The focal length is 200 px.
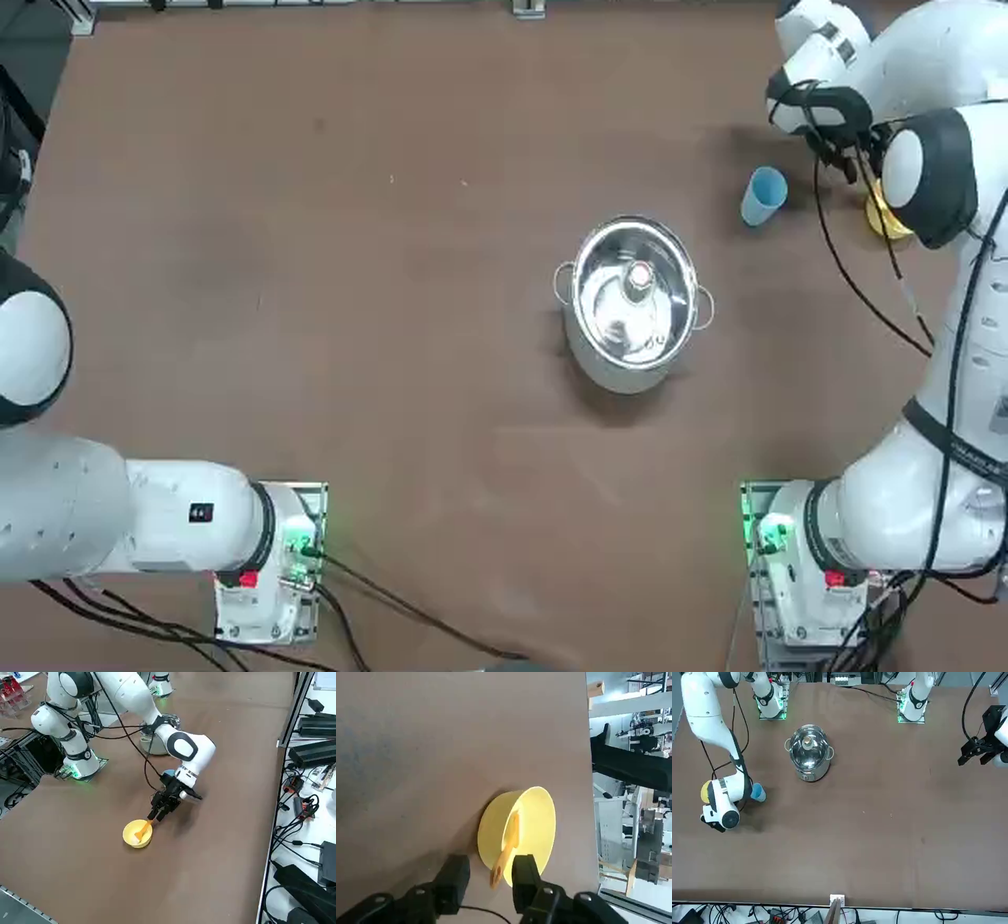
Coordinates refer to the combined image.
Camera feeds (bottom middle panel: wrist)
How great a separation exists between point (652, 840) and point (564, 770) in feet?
7.70

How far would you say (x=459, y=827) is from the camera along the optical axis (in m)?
0.20

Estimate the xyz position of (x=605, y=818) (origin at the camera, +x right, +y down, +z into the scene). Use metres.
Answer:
(1.158, 0.209, 2.341)

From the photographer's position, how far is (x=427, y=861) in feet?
0.58

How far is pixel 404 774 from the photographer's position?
0.15 m

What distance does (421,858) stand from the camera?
17.4 centimetres

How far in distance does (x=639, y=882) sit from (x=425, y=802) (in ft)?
12.25

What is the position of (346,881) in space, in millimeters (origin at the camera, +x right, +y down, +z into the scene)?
(-104, 53, 132)

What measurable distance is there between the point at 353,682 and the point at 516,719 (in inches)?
6.90

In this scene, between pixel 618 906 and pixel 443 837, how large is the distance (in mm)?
864

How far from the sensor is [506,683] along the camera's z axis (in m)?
0.24

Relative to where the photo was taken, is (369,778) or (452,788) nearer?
(369,778)

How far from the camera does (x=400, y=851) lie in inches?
6.25

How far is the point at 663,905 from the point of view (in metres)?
2.76

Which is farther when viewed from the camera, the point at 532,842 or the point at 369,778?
the point at 532,842

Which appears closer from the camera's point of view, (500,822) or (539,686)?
(500,822)

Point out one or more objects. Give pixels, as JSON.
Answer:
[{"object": "wooden spoon", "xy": [512, 842]}]

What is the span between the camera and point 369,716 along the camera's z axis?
133 millimetres
